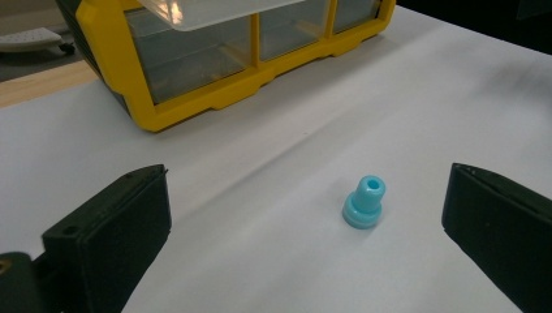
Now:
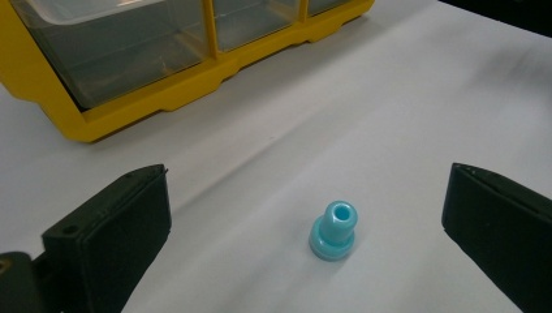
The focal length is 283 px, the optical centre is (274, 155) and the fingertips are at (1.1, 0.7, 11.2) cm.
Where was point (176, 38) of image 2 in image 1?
[221, 50]
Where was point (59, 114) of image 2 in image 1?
[139, 105]
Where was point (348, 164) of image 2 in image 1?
[372, 155]
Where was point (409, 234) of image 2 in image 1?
[427, 211]
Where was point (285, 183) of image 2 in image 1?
[319, 168]
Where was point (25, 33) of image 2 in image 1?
[130, 40]
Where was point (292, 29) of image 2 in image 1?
[318, 44]
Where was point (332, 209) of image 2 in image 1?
[364, 181]
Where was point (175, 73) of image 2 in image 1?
[223, 78]
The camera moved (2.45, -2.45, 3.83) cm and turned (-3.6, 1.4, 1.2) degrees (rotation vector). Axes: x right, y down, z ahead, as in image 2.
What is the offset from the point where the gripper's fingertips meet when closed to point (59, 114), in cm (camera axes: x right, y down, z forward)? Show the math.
Same point in image 1: (139, 105)
Lens distortion: small
Without the rotation = (139, 105) rotated by (3.6, -1.4, -1.2) degrees = (127, 89)
Shift in x = 127 - 59 = 68 px
Pixels from centre = 127 - 274 = -147 px
Depth = (focal length * move right - pixels from centre * move ahead) / shift = (283 * 2.45 - (-147) * 3.83) / 68 = (693.35 - (-563.01)) / 68 = 1256.36 / 68 = 18.5 cm
Right of the camera ~ -14.3 cm
Down from the camera ~ -2.8 cm
From the fingertips = (right, down, depth) - fingertips = (-14.3, -2.8, 18.5) - (1.1, 0.7, 11.2) = (-15.4, -3.5, 7.3) cm
Is that point where the fingertips would close? no
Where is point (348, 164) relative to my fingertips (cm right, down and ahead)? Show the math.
Same point in image 1: (372, 155)
Lens distortion: small
Without the rotation = (372, 155) rotated by (3.6, -1.4, -1.2) degrees = (364, 135)
Shift in y = 135 - 164 = -29 px
Pixels from centre = 135 - 155 = -20 px
Depth = (focal length * move down - pixels from centre * move ahead) / shift = (283 * (-2.45) - (-20) * 3.83) / (-29) = (-693.35 - (-76.6)) / (-29) = -616.75 / (-29) = 21.3 cm
Right of the camera = (x - centre x) * depth / focal length = (348 - 274) * 21.3 / 283 = 5.6 cm
Down from the camera = (y - centre y) * depth / focal length = (164 - 155) * 21.3 / 283 = 0.7 cm
From the fingertips = (right, down, depth) - fingertips = (5.6, 0.7, 21.3) - (1.1, 0.7, 11.2) = (4.5, 0.0, 10.1) cm
Is that point where the fingertips would close? no
